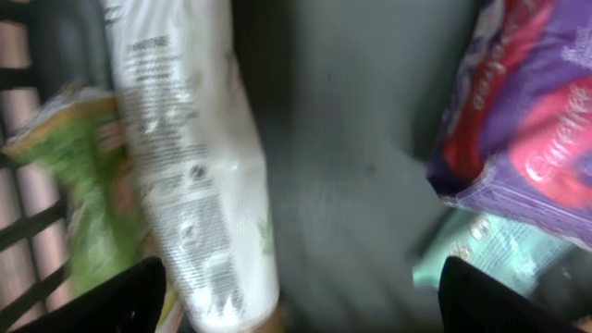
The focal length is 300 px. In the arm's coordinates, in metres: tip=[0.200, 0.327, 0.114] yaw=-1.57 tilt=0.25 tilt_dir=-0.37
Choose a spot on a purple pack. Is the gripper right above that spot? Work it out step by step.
Purple pack: pixel (511, 167)
Where the gripper would land: (281, 189)
Offset right in the image ~ 0.087 m
Offset up in the image ~ 0.029 m
Image right, in the arm's axes = (cos(yaw), sin(yaw)) = (cos(-1.57), sin(-1.57)) = (0.001, -1.000)
Image up, in the arm's axes = (-sin(yaw), cos(yaw)) = (1.000, 0.001)
Move = offset right * image right + offset up * image up = 0.087 * (0.001, -1.000) + 0.029 * (1.000, 0.001) = (0.029, -0.087) m
New position = tip + move = (0.200, 0.327) + (0.029, -0.087) = (0.229, 0.240) m
Length of the move = sqrt(0.029**2 + (-0.087)**2) = 0.092 m
Lined up (within 0.02 m)? 0.092 >= 0.02, so no
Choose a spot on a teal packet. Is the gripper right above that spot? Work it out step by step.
Teal packet: pixel (502, 245)
Where the gripper would land: (281, 189)
Offset right in the image ~ 0.130 m
Offset up in the image ~ -0.029 m
Image right, in the arm's axes = (cos(yaw), sin(yaw)) = (cos(-1.57), sin(-1.57)) = (0.001, -1.000)
Image up, in the arm's axes = (-sin(yaw), cos(yaw)) = (1.000, 0.001)
Move = offset right * image right + offset up * image up = 0.130 * (0.001, -1.000) + (-0.029) * (1.000, 0.001) = (-0.029, -0.130) m
New position = tip + move = (0.200, 0.327) + (-0.029, -0.130) = (0.171, 0.197) m
Length of the move = sqrt((-0.029)**2 + (-0.130)**2) = 0.133 m
Lined up (within 0.02 m)? 0.133 >= 0.02, so no
